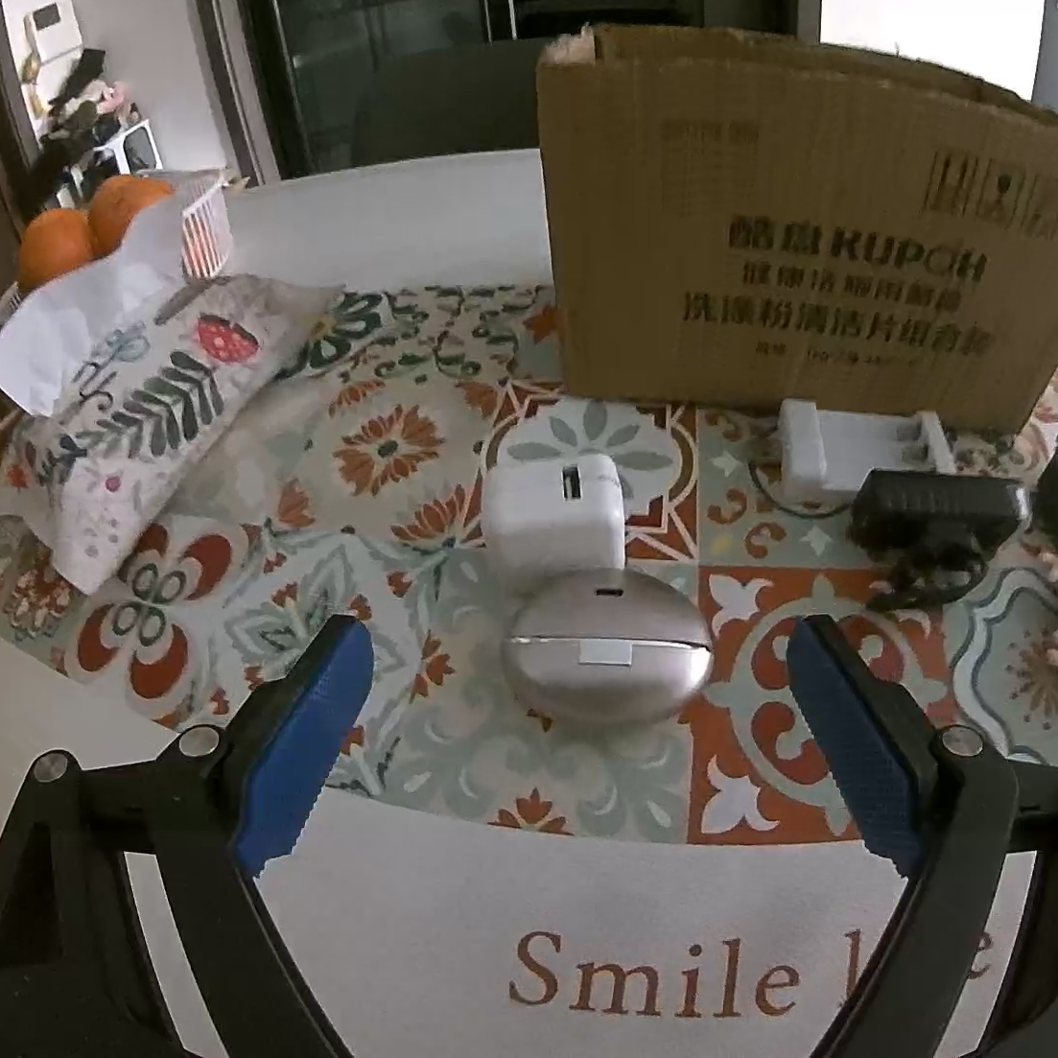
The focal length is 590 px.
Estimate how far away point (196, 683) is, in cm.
18.2
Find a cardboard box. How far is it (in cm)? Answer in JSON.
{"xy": [775, 220], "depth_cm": 18.5}
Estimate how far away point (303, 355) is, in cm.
32.2
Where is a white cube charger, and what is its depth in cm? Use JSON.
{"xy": [551, 519], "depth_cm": 17.5}
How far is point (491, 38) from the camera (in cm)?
117.6
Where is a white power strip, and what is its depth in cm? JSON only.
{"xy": [828, 449], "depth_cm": 23.2}
